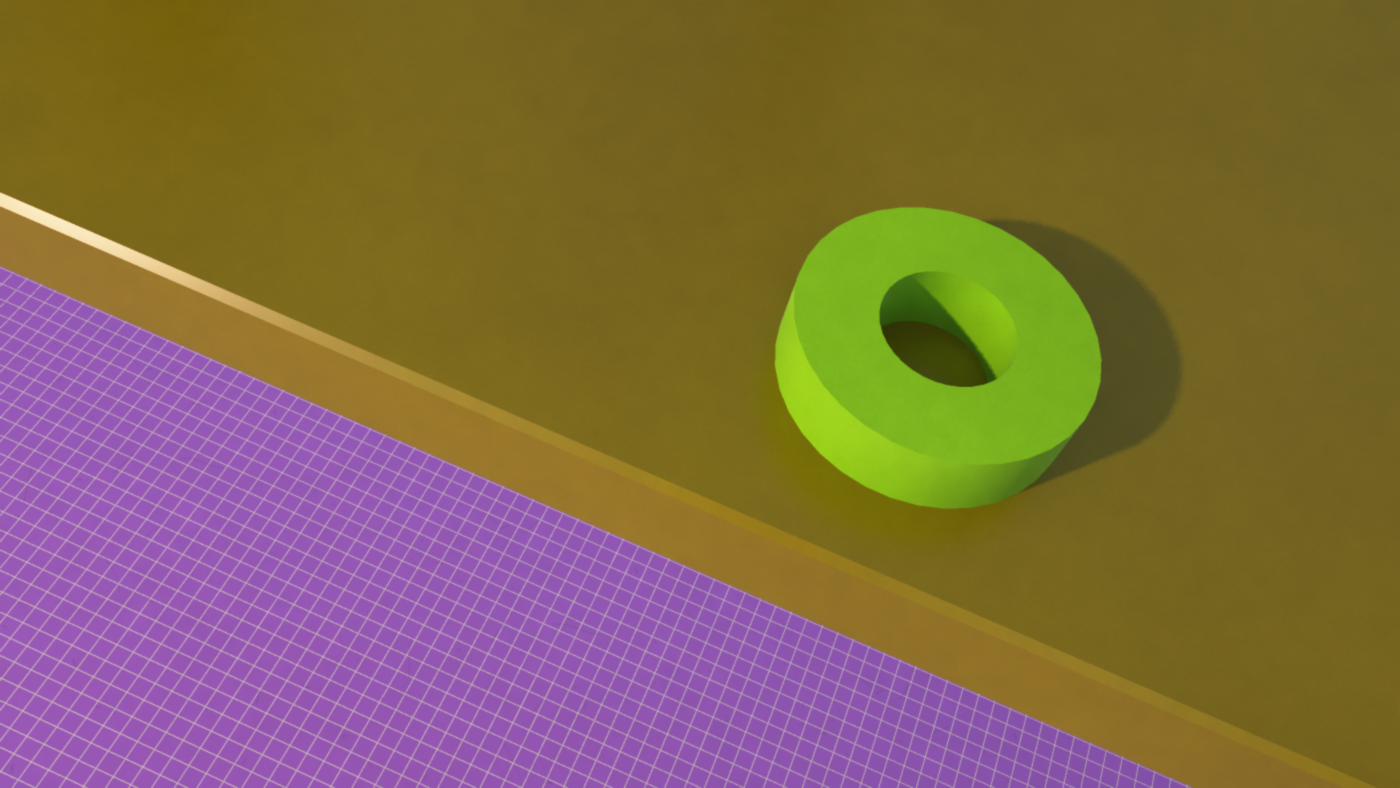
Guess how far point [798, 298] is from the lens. About 28.4 cm.
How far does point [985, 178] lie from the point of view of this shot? It's about 34.4 cm away.
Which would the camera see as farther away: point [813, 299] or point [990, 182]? Point [990, 182] is the farther one.
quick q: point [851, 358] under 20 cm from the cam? no
